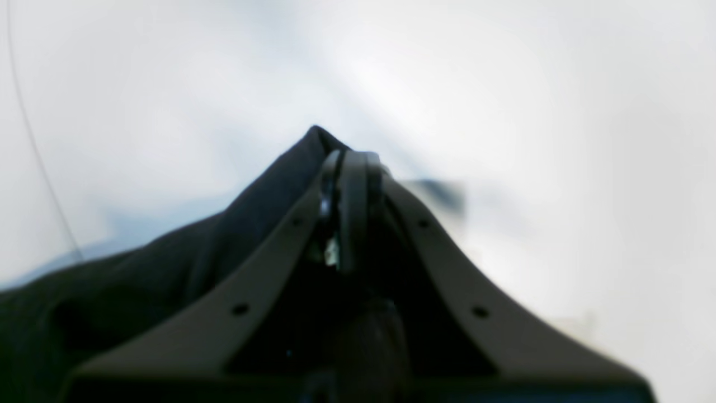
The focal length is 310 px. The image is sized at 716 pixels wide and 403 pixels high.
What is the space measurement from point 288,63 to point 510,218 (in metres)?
0.118

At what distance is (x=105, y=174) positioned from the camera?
0.451ft

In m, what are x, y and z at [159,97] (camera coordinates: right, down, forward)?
(-0.087, -0.046, 0.133)

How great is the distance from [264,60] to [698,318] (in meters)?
0.230

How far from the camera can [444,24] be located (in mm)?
128

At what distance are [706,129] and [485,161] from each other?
9.7 centimetres

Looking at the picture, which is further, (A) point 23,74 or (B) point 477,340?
(A) point 23,74

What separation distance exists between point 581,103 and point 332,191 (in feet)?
0.377

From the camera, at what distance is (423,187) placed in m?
0.136

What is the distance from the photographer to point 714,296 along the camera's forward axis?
13.9cm

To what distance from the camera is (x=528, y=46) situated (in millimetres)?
128

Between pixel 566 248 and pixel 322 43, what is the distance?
0.460ft

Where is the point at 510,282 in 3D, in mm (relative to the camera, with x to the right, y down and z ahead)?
(69, 37, 140)

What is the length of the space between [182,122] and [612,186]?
19.1cm

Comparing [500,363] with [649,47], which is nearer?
[500,363]

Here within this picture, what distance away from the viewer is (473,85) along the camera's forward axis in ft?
0.427

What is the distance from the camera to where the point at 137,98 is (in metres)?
0.134

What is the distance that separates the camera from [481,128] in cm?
13.2

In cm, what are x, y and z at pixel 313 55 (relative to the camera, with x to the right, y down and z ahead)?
(-1.9, -6.2, 13.0)

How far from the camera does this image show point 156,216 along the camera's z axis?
0.138 meters

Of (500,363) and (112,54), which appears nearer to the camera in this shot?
(500,363)
